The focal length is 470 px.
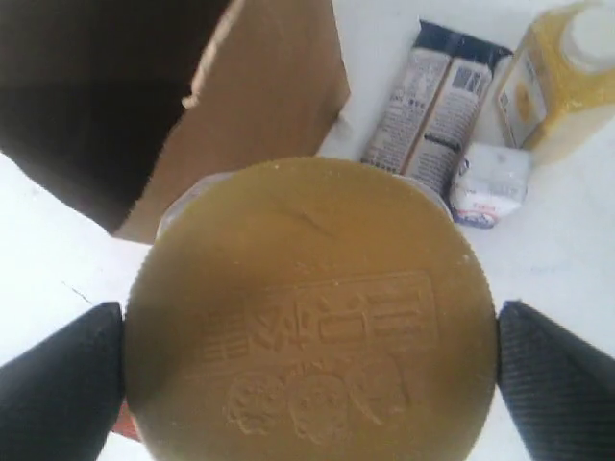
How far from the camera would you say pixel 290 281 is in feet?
0.339

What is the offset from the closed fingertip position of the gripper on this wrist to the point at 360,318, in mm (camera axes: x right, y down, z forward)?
(10, -8, -18)

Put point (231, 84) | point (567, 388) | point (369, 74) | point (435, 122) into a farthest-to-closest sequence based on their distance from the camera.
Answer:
point (369, 74)
point (435, 122)
point (231, 84)
point (567, 388)

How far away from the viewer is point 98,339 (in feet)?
0.330

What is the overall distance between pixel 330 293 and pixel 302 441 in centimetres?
3.0

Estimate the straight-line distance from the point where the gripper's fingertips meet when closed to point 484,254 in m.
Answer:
0.375

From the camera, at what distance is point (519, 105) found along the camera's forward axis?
0.416 m

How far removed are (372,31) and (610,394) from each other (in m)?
0.497

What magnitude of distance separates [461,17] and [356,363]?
19.43 inches

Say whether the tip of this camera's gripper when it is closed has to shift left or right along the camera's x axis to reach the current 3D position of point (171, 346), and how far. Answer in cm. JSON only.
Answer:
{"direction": "left", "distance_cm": 3.0}

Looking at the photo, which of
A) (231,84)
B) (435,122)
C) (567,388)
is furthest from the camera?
(435,122)

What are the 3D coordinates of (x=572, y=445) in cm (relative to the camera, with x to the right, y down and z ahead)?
(4.8, 4.3, 8.7)

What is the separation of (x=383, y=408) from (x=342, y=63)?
38.1 centimetres

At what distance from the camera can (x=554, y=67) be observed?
347mm

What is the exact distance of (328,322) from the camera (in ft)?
0.333

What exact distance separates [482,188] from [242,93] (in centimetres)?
20.4

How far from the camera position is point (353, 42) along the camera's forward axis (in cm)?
52.0

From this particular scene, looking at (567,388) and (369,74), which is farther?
(369,74)

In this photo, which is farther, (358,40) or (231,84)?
(358,40)

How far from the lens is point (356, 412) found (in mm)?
96

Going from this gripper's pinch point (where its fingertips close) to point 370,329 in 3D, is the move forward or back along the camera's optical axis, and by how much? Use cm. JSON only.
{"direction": "back", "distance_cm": 1.8}

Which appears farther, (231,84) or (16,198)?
(16,198)

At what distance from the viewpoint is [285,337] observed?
0.329ft

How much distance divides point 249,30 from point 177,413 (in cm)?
20.3

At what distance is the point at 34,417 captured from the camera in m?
0.079

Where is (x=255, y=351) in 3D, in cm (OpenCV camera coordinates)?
(-1.1, 3.0, 10.0)

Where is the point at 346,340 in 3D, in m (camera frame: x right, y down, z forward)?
(0.008, 0.028, 0.100)
